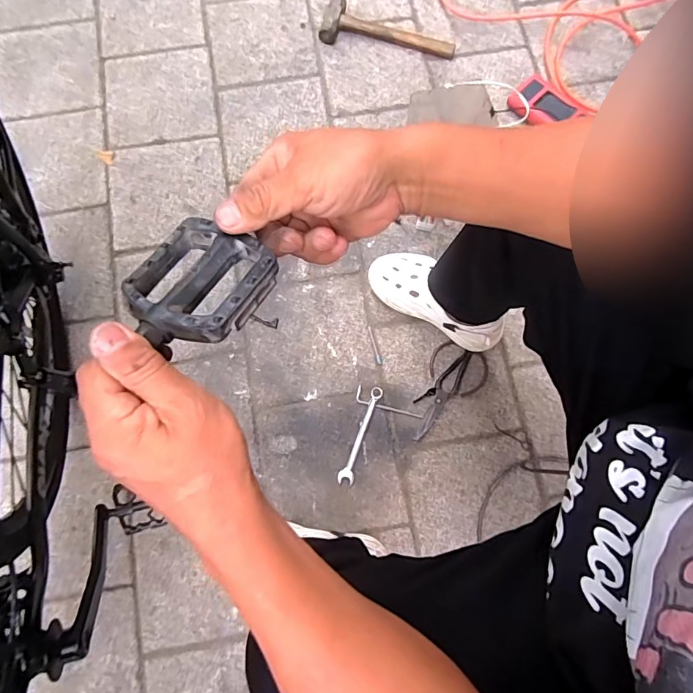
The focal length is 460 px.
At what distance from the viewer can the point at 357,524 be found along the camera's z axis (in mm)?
831

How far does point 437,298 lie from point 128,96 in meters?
0.846

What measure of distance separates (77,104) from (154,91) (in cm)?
17.3

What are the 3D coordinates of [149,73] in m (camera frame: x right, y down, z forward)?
(-0.454, -0.628, 1.053)

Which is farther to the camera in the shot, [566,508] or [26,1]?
[26,1]

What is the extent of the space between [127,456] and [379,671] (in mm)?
183

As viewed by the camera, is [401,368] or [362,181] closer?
[362,181]

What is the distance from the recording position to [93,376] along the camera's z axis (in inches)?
10.58

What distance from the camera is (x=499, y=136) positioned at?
32.7cm

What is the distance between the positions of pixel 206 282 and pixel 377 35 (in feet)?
3.411

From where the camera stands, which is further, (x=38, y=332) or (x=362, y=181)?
(x=38, y=332)

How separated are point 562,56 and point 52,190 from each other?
1.192 meters

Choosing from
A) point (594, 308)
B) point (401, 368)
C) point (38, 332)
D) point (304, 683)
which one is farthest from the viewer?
point (401, 368)

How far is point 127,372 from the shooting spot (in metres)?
0.261

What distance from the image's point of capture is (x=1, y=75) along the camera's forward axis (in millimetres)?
1042

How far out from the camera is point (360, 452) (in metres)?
0.864

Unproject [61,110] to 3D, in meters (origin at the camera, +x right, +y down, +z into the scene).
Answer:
(-0.635, -0.527, 1.021)

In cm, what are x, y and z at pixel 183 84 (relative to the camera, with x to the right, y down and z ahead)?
(-37.1, -59.6, 104.2)

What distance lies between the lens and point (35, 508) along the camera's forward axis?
0.591 m

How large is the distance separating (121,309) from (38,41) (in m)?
0.708

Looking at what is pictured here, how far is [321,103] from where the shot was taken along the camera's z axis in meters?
1.042

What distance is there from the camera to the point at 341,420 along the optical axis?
2.887 ft

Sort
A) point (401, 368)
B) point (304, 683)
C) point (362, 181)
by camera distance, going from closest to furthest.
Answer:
1. point (304, 683)
2. point (362, 181)
3. point (401, 368)
